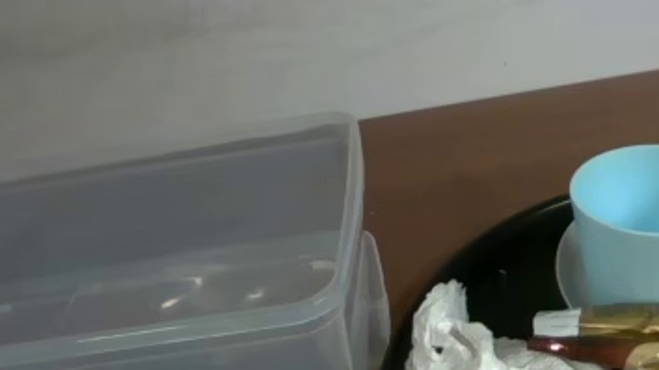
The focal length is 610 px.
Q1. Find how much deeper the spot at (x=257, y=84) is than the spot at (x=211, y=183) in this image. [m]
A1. 0.200

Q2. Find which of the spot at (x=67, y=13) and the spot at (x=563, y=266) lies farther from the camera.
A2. spot at (x=67, y=13)

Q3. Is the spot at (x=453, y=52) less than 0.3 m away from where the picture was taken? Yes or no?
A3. No

